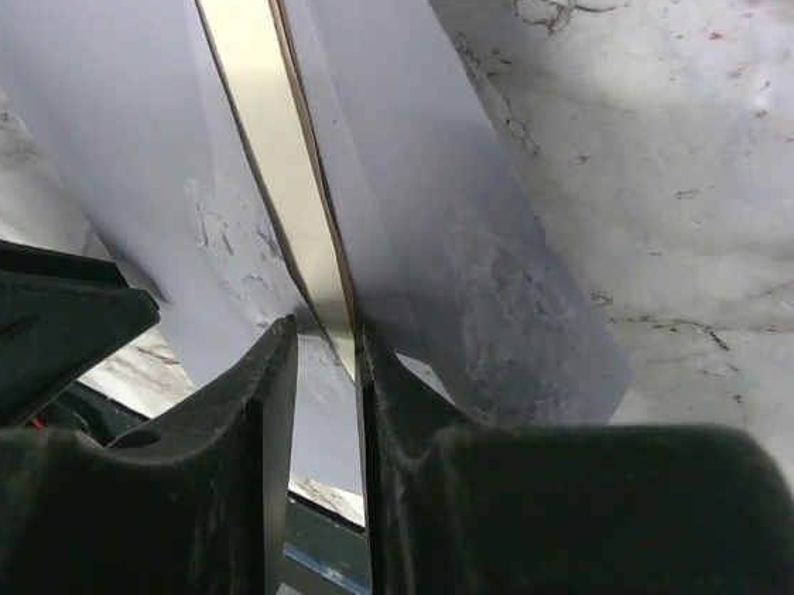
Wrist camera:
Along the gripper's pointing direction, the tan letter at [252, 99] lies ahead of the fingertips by 2cm.
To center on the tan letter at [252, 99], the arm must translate left.
